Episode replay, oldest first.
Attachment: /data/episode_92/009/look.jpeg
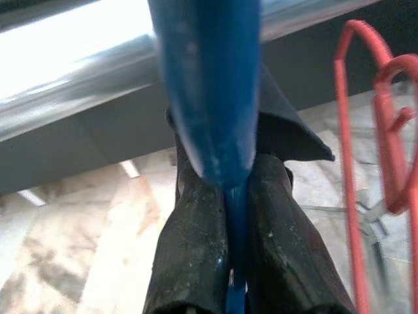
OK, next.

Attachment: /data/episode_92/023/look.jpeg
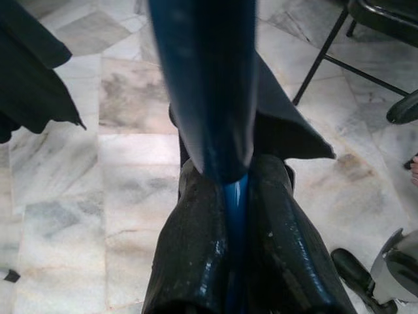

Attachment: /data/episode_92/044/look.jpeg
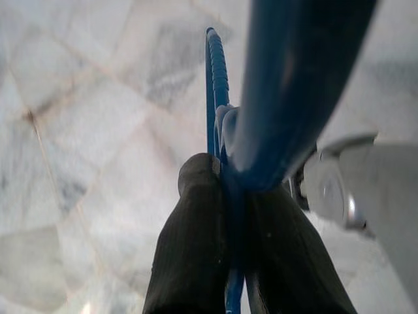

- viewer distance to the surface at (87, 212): 72 centimeters
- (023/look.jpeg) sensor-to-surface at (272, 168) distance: 8 centimeters
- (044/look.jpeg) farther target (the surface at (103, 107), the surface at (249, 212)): the surface at (103, 107)
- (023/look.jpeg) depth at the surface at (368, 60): 99 centimeters
